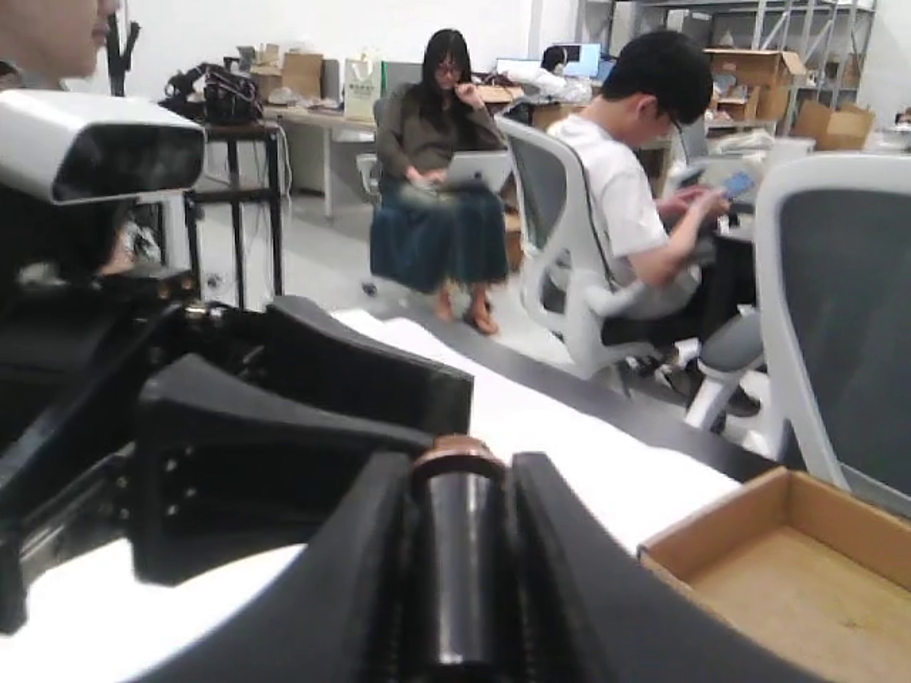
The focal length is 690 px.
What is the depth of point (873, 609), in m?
0.411
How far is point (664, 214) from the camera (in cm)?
186.7
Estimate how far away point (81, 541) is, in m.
0.163
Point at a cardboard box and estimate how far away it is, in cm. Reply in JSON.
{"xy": [843, 128], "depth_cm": 532.7}
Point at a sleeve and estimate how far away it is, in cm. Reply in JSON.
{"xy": [390, 152], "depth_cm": 320.9}
